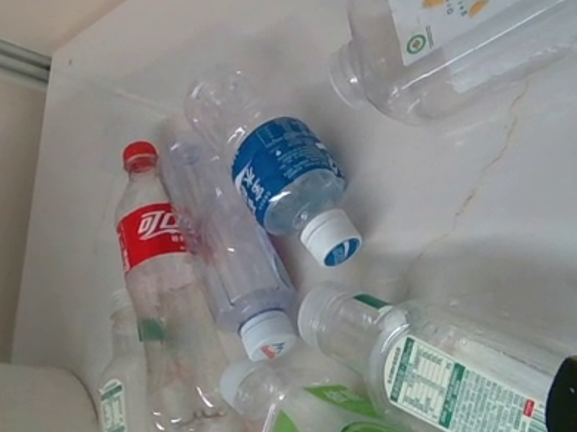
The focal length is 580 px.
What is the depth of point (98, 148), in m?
0.644
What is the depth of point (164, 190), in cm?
45.2
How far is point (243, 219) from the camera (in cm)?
39.6
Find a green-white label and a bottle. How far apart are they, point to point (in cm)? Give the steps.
Green-white label: pixel (434, 386), depth ≈ 24.3 cm
Bottle: pixel (286, 175), depth ≈ 34.3 cm
Offset in the image plane ≈ 10.5 cm
Depth offset = 34.3 − 24.3 = 10.0 cm
Total distance = √(offset in the image plane² + depth offset²) = √(10.5² + 10.0²) = 14.5 cm
